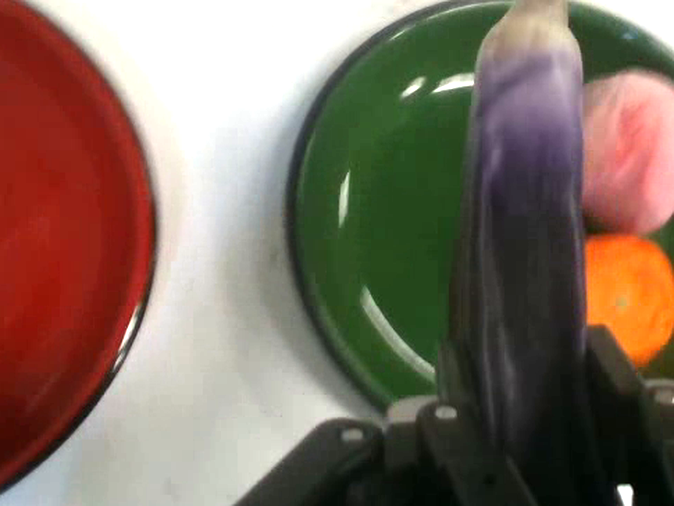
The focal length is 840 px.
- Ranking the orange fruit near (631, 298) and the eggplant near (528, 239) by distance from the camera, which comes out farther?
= orange fruit
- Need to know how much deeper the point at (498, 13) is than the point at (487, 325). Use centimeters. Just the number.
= 22.4
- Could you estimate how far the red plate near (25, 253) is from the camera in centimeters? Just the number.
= 36.1
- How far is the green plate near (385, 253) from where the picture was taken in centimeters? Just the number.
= 38.5
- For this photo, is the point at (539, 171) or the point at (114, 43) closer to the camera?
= point at (539, 171)
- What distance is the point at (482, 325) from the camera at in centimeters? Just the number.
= 16.6
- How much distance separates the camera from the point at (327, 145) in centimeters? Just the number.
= 37.4
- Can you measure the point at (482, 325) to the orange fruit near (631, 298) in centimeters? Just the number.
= 20.1
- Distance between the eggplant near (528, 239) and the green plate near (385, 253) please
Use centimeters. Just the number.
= 22.0
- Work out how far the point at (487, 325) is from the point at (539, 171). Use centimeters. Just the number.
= 3.3
